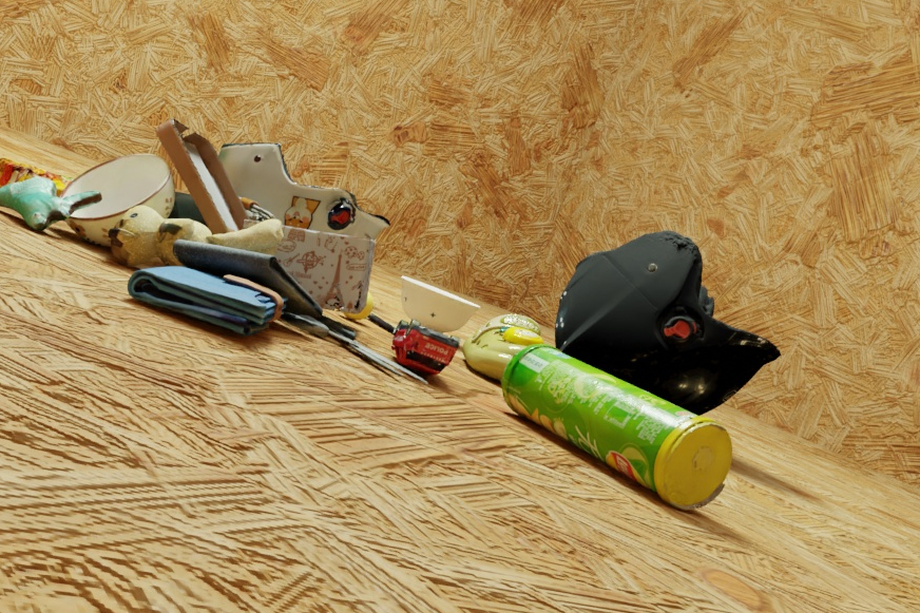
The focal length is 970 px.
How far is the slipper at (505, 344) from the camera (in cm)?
115.5
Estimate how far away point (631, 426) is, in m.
0.77
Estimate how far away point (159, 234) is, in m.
0.85
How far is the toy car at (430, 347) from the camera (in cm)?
92.5
